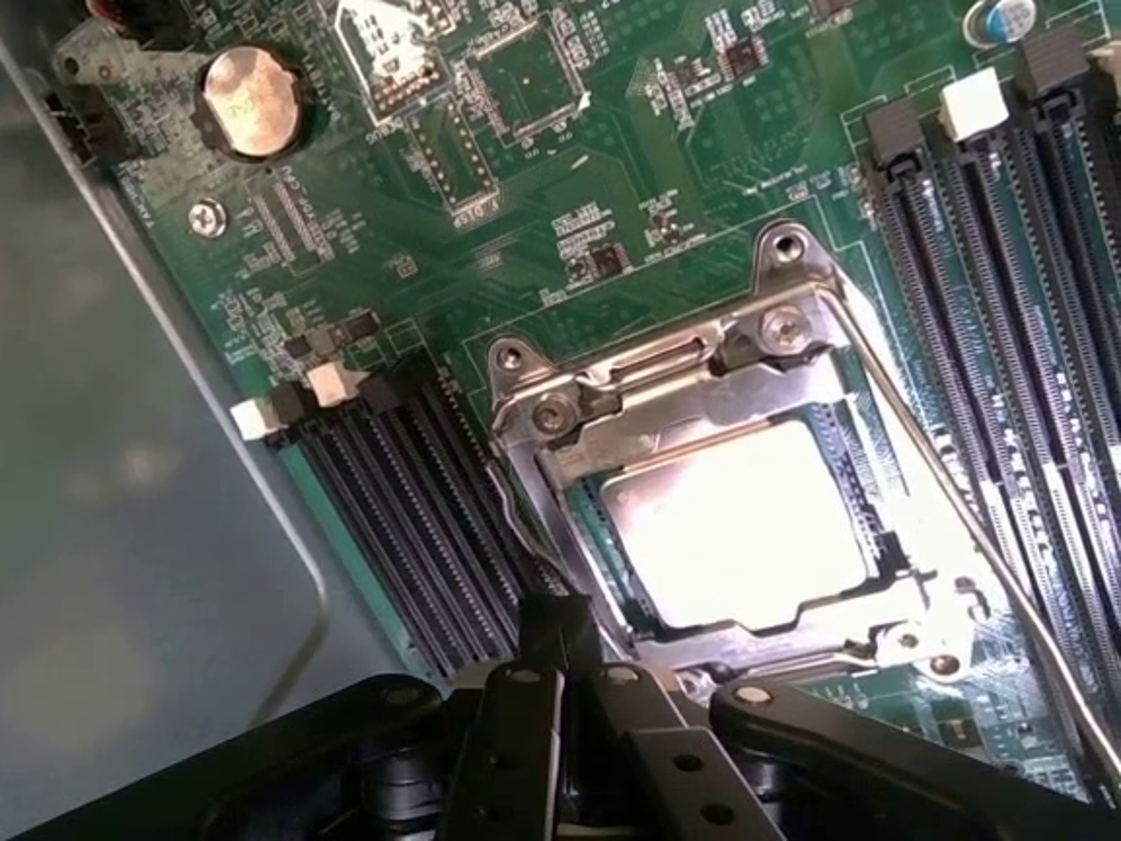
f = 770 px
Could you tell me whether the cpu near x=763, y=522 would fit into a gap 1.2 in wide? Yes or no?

no

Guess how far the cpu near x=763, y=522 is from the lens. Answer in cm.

14.7 cm

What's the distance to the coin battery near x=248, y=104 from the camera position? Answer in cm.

14.5 cm

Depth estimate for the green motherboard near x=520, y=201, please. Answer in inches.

5.7 in

